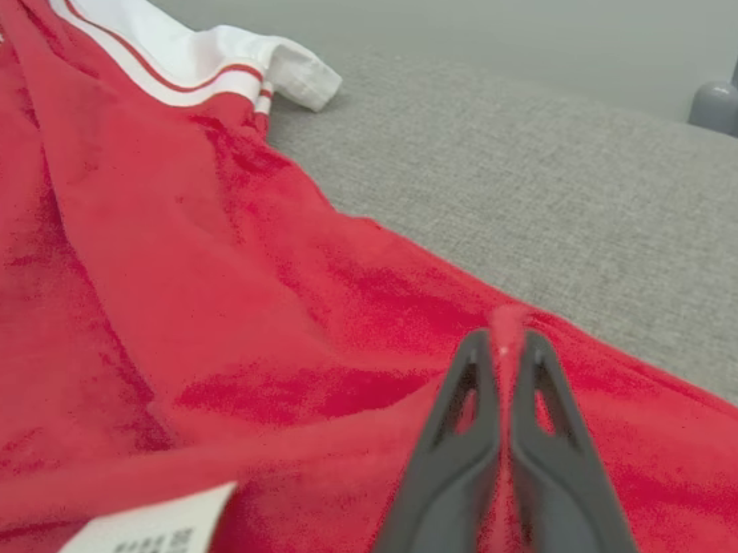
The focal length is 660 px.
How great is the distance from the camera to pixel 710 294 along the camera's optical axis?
0.188 m

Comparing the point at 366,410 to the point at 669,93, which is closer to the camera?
the point at 366,410

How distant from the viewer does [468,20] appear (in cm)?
61.4

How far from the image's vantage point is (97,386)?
17.7 centimetres

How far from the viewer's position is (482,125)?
0.276 m

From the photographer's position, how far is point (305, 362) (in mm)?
163

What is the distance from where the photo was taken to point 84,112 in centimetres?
25.3

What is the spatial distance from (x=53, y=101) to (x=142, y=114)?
28mm

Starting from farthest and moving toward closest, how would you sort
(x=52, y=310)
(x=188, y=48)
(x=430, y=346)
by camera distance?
(x=188, y=48) > (x=52, y=310) > (x=430, y=346)

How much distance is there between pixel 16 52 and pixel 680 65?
0.461 meters

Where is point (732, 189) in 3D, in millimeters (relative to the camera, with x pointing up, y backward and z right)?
(35, -233, 139)

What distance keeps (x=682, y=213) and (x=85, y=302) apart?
19.3 centimetres

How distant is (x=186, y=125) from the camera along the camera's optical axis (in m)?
0.252

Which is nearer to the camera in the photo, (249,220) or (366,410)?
(366,410)

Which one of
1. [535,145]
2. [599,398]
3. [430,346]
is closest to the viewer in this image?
[599,398]

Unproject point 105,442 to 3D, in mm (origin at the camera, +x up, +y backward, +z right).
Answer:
(-38, -163, -59)

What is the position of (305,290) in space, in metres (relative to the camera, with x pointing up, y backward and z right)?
(-0.004, -0.195, -0.017)

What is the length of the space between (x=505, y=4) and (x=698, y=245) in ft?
1.435

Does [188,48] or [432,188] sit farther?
[188,48]

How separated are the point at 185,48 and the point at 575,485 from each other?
0.263 meters

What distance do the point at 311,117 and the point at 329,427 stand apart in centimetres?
17.6

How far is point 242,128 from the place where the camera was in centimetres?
24.7

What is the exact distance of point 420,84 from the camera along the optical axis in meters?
0.310
